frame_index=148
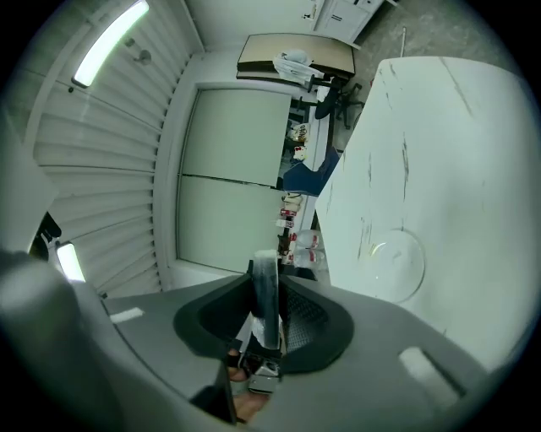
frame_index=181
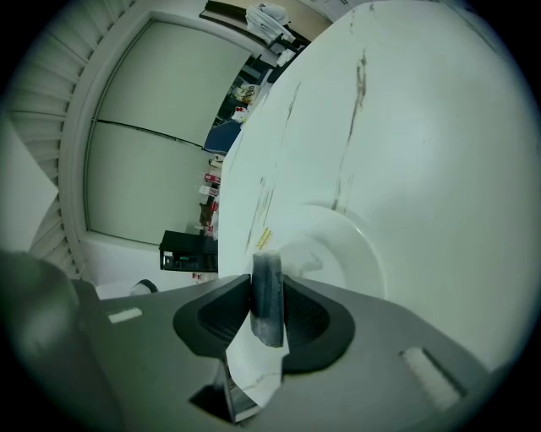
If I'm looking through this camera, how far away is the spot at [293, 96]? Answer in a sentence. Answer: In this image, the depth of the spot at [293, 96] is roughly 0.6 feet.
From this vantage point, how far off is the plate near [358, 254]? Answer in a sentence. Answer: The distance from the camera to the plate near [358, 254] comes out to 0.3 feet.
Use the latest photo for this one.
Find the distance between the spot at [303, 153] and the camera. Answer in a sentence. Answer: The camera sees the spot at [303, 153] at a depth of 0.5 feet.
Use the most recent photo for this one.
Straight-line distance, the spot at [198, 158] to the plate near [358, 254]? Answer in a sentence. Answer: The 3D distance between the spot at [198, 158] and the plate near [358, 254] comes to 7.3 feet.
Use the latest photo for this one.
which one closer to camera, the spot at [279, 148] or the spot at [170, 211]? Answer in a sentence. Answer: In the depth comparison of the spot at [279, 148] and the spot at [170, 211], the closer one is the spot at [279, 148].
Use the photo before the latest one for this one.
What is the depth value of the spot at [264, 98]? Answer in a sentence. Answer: The distance from the camera to the spot at [264, 98] comes out to 6.4 feet.
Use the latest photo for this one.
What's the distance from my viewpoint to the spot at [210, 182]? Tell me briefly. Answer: The spot at [210, 182] sits 6.6 feet from the camera.
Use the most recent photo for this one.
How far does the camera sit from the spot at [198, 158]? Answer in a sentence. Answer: Along the camera's viewing axis, the spot at [198, 158] is 5.8 feet out.
